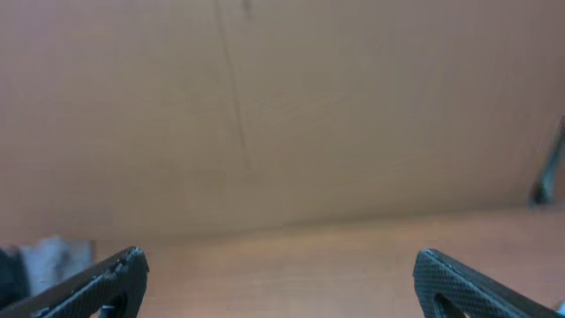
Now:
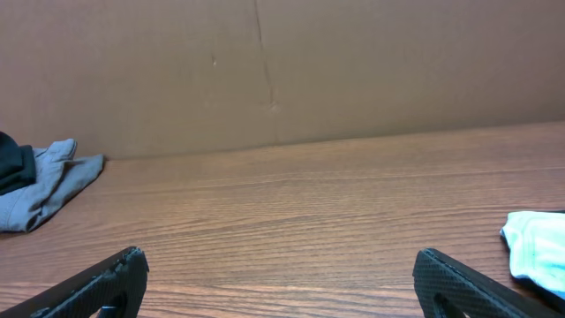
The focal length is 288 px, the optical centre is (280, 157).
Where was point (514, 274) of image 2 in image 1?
out of view
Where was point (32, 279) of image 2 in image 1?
out of view
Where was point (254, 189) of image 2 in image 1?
[248, 294]
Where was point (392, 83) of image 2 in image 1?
[364, 183]
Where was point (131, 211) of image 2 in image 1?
out of view
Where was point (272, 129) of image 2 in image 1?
[259, 220]
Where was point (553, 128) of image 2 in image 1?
[496, 220]
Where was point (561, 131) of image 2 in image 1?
[501, 224]
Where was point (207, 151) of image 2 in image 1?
[199, 238]
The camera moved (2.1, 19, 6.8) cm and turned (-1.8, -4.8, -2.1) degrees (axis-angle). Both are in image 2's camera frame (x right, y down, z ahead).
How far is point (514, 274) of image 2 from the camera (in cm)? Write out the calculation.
Same point in image 1: out of view, so can't triangulate
Depth ≈ 26.4 cm
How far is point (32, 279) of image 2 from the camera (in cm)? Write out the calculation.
Same point in image 1: out of view, so can't triangulate
Depth ≈ 37.9 cm
